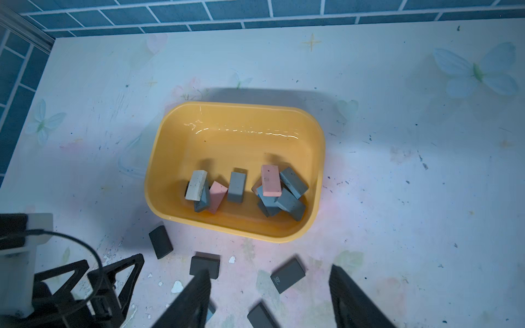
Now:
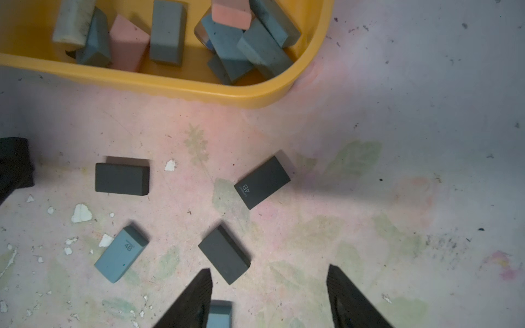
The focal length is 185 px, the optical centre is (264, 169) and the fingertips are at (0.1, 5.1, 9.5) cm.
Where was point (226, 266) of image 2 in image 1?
out of view
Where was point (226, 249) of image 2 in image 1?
[264, 321]
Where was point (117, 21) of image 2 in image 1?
[213, 184]
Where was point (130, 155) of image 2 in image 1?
[209, 252]
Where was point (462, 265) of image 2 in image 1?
out of view
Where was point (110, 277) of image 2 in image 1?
out of view
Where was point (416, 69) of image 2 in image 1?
[381, 207]
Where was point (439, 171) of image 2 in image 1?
[405, 274]
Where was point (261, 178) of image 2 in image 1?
[287, 273]
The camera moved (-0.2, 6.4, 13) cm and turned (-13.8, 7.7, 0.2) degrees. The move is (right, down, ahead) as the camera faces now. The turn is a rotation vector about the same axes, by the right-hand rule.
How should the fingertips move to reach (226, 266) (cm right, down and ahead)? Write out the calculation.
Same point in image 1: out of view, so can't triangulate
Depth ≈ 16.5 cm
Right of the camera ≈ -3.4 cm
Down from the camera ≈ 8.1 cm
Offset = (right, down, depth) − fingertips = (-3.4, 8.1, 16.5) − (0.1, 5.1, 9.5) = (-3.5, 3.0, 7.0) cm
Between the fingers? no
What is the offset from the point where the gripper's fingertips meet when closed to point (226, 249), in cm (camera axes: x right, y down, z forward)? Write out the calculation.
Same point in image 1: (264, 321)
Lens distortion: small
Without the rotation = (264, 321) rotated by (13.8, -7.7, -0.2) degrees = (241, 259)
Parallax in x = 241 − 226 = 15 px
Pixels from centre = 241 − 264 = -23 px
Depth = (focal length × move right − pixels from centre × move ahead) ÷ parallax = (185 × (-0.2) − (-23) × 13) ÷ 15 = (-37 − (-299)) ÷ 15 = 262 ÷ 15 = 17.5 cm
Right of the camera ≈ -3.6 cm
Down from the camera ≈ 7.1 cm
Offset = (right, down, depth) − fingertips = (-3.6, 7.1, 17.5) − (0.1, 5.1, 9.5) = (-3.7, 2.0, 8.0) cm
Between the fingers? no
